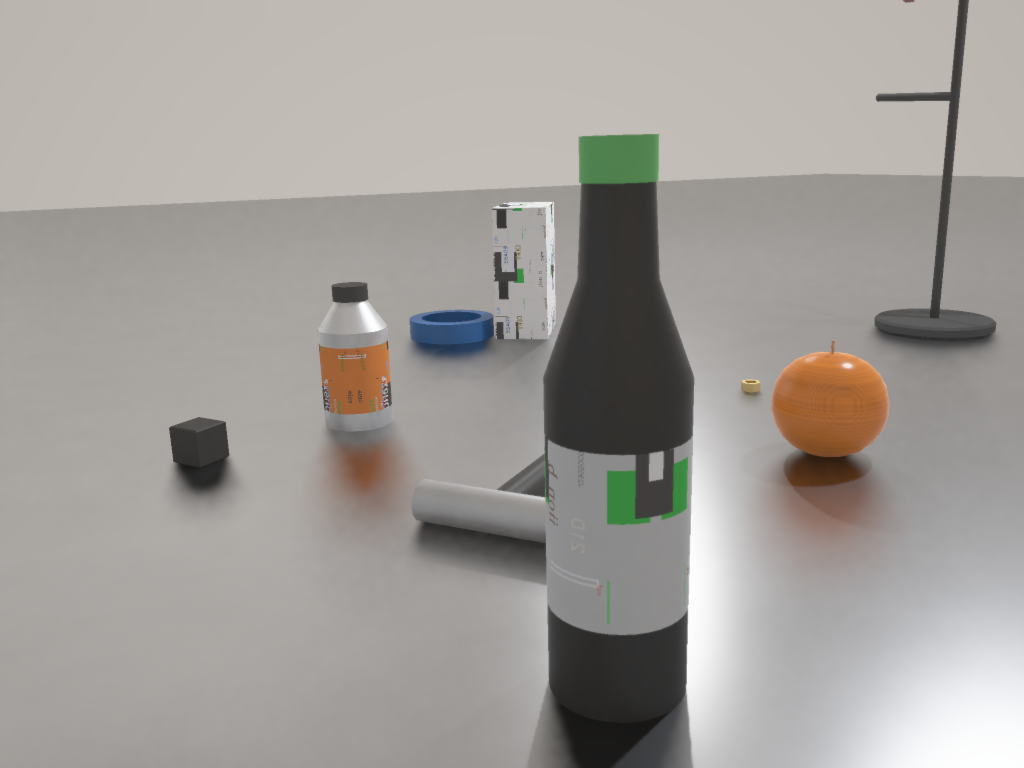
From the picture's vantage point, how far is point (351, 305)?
74.8 cm

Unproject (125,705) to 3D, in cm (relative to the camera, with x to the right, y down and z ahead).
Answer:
(-16.6, 13.8, 38.7)

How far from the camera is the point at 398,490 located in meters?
0.624

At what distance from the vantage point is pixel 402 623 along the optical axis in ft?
1.468

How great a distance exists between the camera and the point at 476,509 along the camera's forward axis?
53.9 centimetres

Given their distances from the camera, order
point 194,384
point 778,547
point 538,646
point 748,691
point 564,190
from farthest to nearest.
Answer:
point 564,190, point 194,384, point 778,547, point 538,646, point 748,691

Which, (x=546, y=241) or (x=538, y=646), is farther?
(x=546, y=241)

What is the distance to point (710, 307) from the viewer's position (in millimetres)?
1292

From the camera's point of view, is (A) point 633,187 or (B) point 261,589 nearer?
(A) point 633,187

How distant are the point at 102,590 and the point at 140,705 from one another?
12.5cm

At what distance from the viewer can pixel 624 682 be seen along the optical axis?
1.184 feet

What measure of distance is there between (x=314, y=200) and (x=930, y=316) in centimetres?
399.3

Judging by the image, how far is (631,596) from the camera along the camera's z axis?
1.152 feet

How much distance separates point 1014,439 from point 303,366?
69.4 centimetres

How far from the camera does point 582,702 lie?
369 mm

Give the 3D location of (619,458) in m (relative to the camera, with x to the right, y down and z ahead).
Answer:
(0.040, 0.028, 0.337)

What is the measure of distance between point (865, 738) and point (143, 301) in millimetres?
1391
